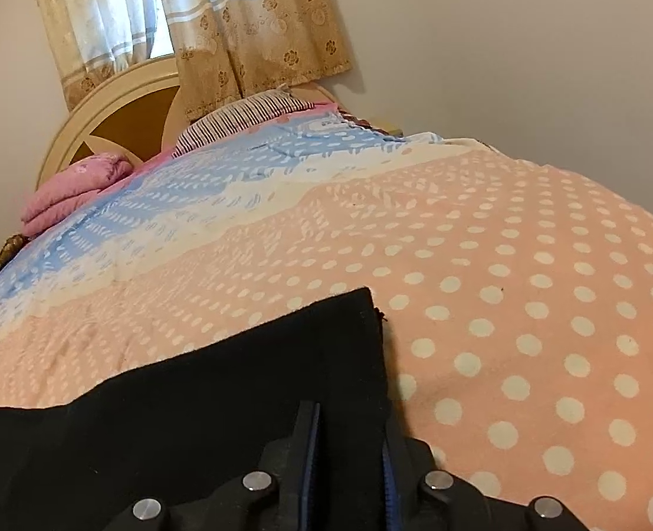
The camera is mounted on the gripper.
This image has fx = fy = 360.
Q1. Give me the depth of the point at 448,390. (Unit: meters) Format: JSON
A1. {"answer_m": 0.113}

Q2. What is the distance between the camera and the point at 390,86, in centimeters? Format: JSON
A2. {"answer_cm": 178.4}

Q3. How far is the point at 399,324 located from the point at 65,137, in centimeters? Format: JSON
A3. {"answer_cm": 217.5}

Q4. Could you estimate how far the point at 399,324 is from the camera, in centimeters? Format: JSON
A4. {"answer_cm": 14.7}

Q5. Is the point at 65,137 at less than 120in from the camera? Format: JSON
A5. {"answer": true}

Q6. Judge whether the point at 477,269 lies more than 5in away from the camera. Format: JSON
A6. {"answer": true}

